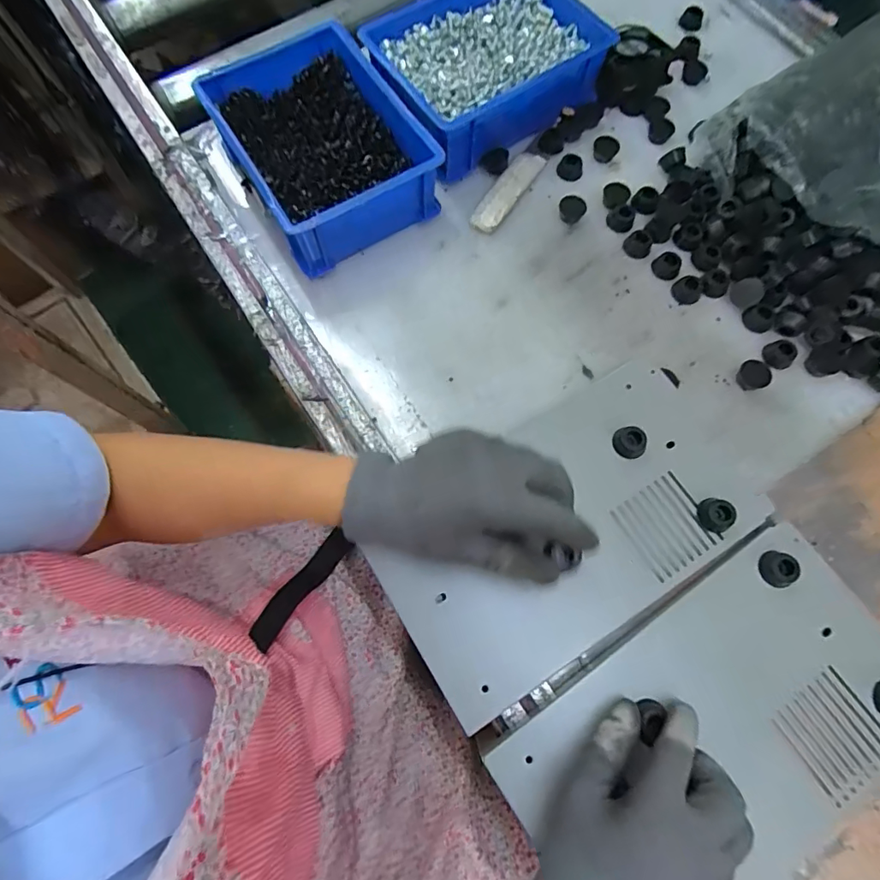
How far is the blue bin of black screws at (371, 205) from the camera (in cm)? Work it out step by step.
Edge pixels: (266, 49), (384, 240)
Physical span ≈ 20.5 cm
Span in the image = √((384 − 266)² + (240 − 49)²) = 225 px
Focal length ≈ 490 px
Distance from the camera = focal length × physical span / span in the image = 490 × 20.5 / 225 = 44.6 cm
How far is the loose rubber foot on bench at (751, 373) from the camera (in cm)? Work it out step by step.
Edge pixels: (735, 376), (772, 376)
Physical span ≈ 3.0 cm
Span in the image = 772 − 735 = 37 px
Distance from the camera = focal length × physical span / span in the image = 490 × 3.0 / 37 = 39.7 cm
